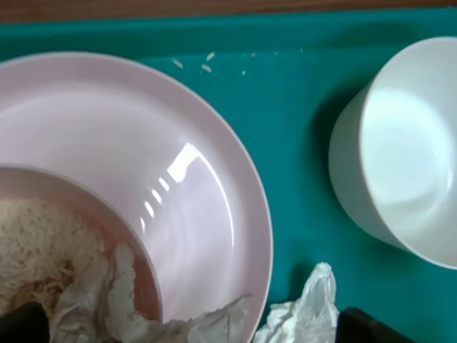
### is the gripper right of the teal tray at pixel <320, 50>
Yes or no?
no

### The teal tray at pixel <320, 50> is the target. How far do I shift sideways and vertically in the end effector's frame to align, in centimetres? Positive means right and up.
8.0, 5.8

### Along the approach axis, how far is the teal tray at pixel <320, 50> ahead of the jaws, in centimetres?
16.6

